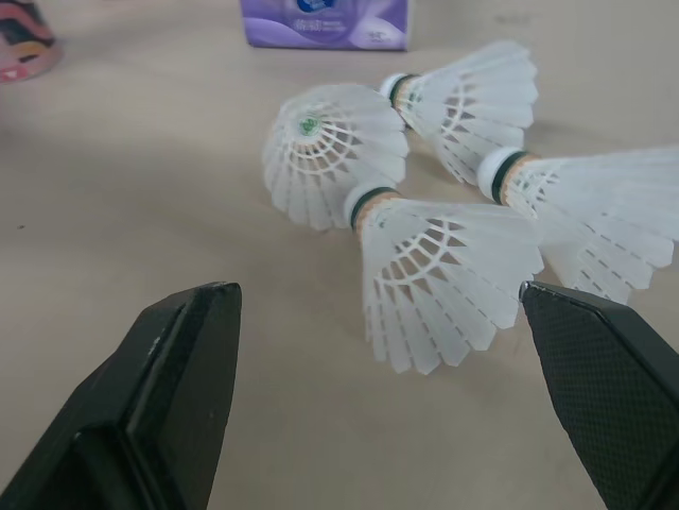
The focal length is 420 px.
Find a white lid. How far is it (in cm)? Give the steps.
Pixel: (491, 164)
Endpoints: (480, 191), (506, 148)
Size in pixels = √((506 - 480)² + (191 - 148)²) = 50 px
True size ≈ 2.1 cm
Distance from the camera = focal length · true size / size in pixels = 420 · 2.1 / 50 = 17.6 cm
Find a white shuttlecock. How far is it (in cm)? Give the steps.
Pixel: (337, 137)
Endpoints: (273, 201), (388, 103)
Size in pixels = √((388 - 273)² + (201 - 103)²) = 151 px
True size ≈ 7.0 cm
Distance from the camera = focal length · true size / size in pixels = 420 · 7.0 / 151 = 19.5 cm
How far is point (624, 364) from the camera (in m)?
0.067
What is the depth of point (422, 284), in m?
0.142
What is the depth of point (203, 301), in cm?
7.8
